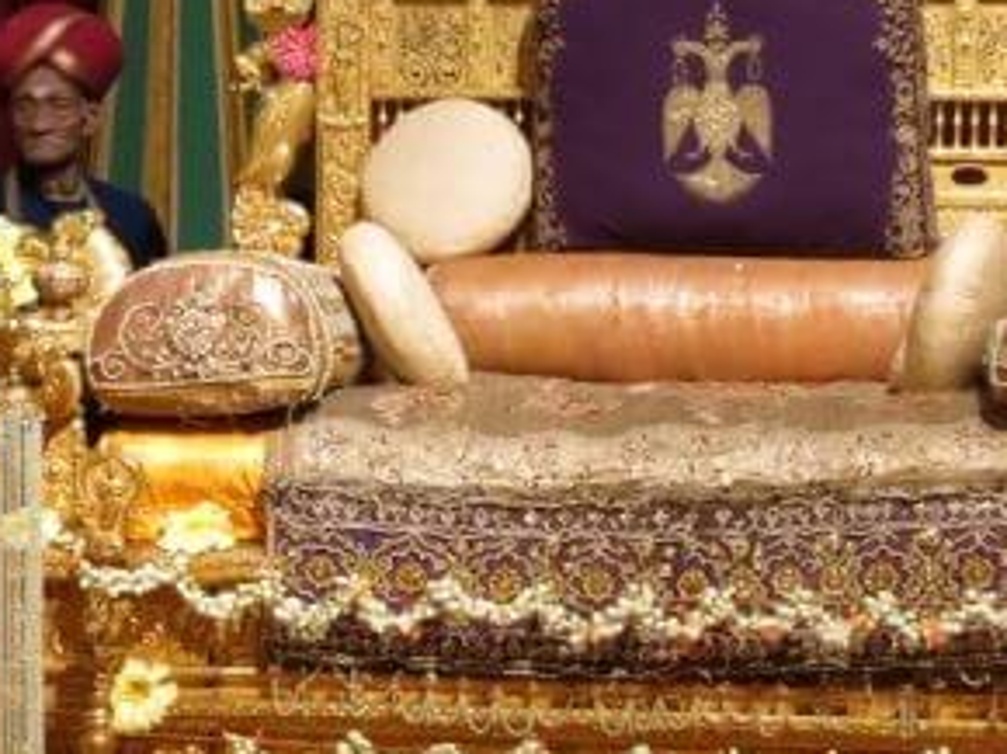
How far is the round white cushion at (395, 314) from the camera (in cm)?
575.0
